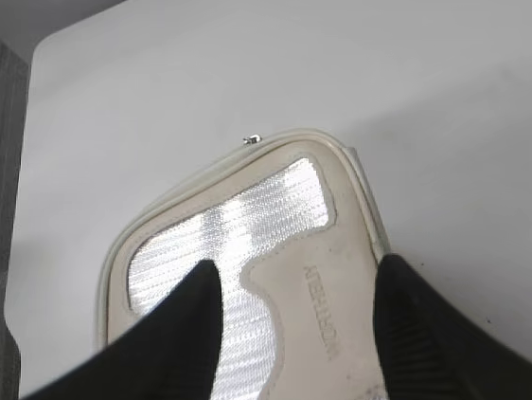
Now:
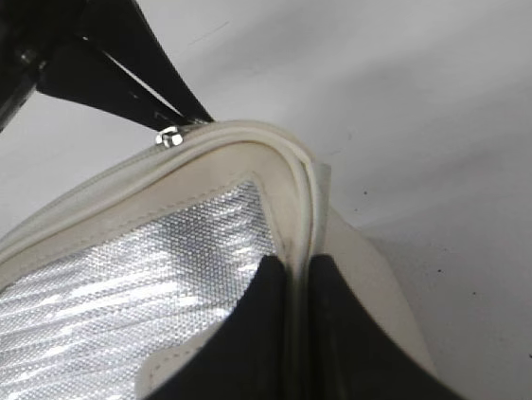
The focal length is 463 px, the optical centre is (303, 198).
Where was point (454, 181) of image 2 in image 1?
[430, 196]
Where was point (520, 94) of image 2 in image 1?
[473, 135]
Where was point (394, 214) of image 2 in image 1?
[387, 220]
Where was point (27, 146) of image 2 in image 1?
[88, 180]
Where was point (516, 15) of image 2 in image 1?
[469, 83]
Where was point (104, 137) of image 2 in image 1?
[156, 172]
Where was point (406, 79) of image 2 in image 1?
[393, 126]
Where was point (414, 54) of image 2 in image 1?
[398, 109]
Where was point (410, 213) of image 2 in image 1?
[399, 219]
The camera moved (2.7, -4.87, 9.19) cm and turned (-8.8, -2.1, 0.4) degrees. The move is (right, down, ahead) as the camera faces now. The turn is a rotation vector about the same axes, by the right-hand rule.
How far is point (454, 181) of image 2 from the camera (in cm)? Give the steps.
In image 1: (430, 196)
Lens distortion: small
With the camera's turn undone = (430, 196) rotated by (8.8, 2.1, -0.4) degrees = (450, 123)
Parallax in y = 123 - 181 = -58 px
Pixels from centre = 123 - 198 = -75 px
Depth = (focal length × move down - pixels from centre × move ahead) / parallax = (463 × (-4.87) - (-75) × 9.19) / (-58) = (-2254.81 - (-689.25)) / (-58) = -1565.56 / (-58) = 27.0 cm
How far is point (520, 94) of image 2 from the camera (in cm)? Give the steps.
In image 1: (473, 135)
Lens distortion: small
With the camera's turn undone = (473, 135) rotated by (8.8, 2.1, -0.4) degrees = (498, 58)
Parallax in y = 58 - 94 = -36 px
Pixels from centre = 58 - 198 = -140 px
Depth = (focal length × move down - pixels from centre × move ahead) / parallax = (463 × (-4.87) - (-140) × 9.19) / (-36) = (-2254.81 - (-1286.6)) / (-36) = -968.21 / (-36) = 26.9 cm
